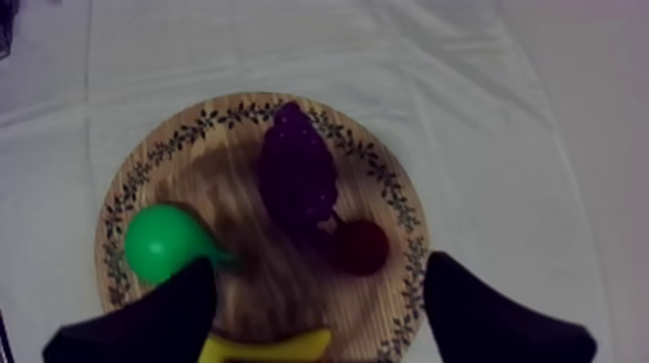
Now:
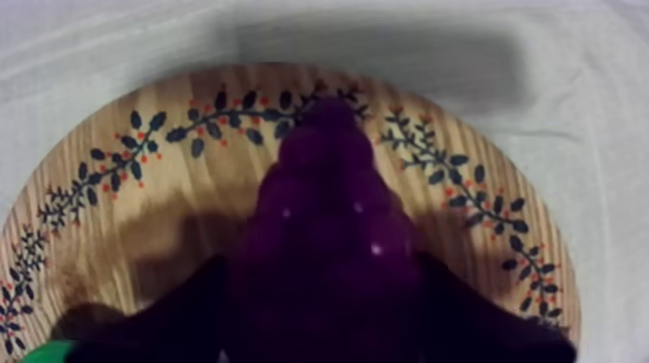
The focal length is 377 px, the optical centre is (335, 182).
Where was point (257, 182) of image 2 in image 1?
[256, 140]
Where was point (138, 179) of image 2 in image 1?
[203, 138]
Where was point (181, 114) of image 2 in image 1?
[224, 111]
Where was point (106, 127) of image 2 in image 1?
[189, 116]
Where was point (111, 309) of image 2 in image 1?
[181, 203]
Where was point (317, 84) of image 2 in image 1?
[279, 100]
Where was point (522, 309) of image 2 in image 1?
[383, 196]
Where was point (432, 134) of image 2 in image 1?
[327, 118]
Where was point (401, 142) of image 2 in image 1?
[314, 121]
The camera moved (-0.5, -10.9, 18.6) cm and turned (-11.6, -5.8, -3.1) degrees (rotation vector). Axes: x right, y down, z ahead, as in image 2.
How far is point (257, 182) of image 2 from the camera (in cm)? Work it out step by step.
In image 1: (256, 140)
Lens distortion: small
Corrected for the turn = (256, 140) rotated by (11.6, 5.8, 3.1) degrees = (297, 58)
Parallax in y = 58 - 182 = -124 px
Pixels from centre = 58 - 182 = -124 px
Depth = (focal length · move down - pixels from centre · move ahead) / parallax = (377 · (-10.9) - (-124) · 18.6) / (-124) = (-4109.3 - (-2306.4)) / (-124) = -1802.9 / (-124) = 14.5 cm
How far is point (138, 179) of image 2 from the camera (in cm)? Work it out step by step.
In image 1: (203, 138)
Lens distortion: too large to triangulate
Depth ≈ 13.2 cm
